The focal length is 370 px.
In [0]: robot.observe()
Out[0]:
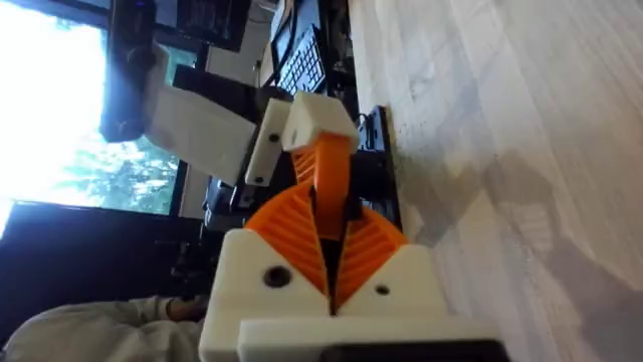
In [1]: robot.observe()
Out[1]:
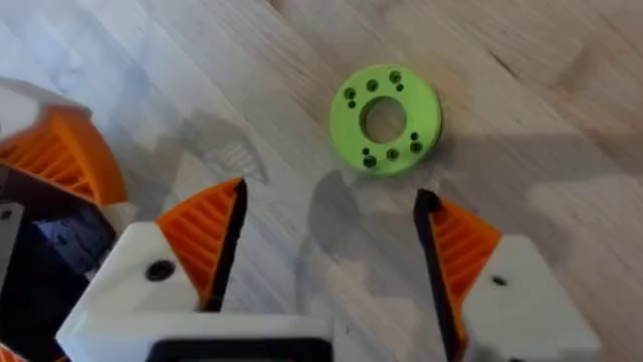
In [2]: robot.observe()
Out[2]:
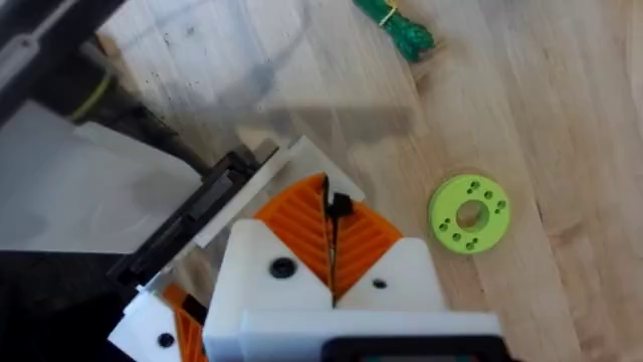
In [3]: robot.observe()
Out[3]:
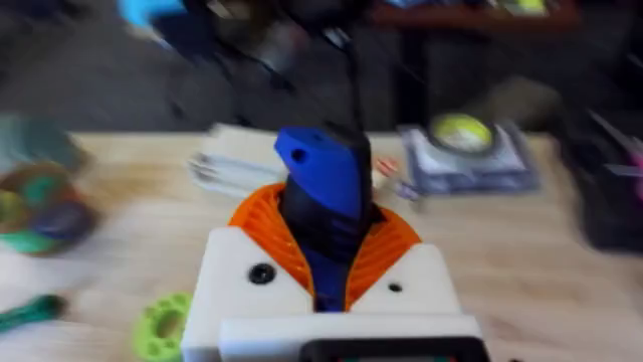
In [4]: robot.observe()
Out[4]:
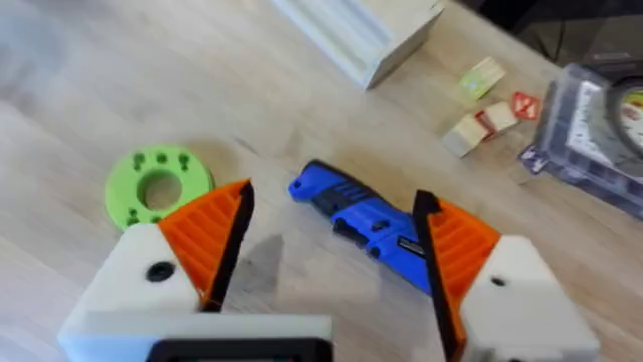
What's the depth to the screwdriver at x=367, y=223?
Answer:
around 0.328 meters
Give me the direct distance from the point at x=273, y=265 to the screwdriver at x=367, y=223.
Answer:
around 0.096 meters
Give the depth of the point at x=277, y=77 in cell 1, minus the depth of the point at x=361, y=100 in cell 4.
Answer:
-0.074 meters
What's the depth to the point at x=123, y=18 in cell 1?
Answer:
around 0.382 meters
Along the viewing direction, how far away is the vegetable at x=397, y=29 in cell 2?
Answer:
around 0.368 meters
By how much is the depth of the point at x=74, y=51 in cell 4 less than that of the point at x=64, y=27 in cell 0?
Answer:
2.425 meters
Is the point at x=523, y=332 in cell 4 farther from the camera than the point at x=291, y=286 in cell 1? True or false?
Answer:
false
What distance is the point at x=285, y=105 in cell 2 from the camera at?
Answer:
around 0.392 meters
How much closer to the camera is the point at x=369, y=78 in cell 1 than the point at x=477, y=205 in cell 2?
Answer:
0.124 meters
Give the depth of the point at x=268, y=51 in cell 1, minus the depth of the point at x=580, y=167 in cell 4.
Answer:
-0.058 meters
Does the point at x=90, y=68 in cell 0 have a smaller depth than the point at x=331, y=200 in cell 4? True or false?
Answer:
false
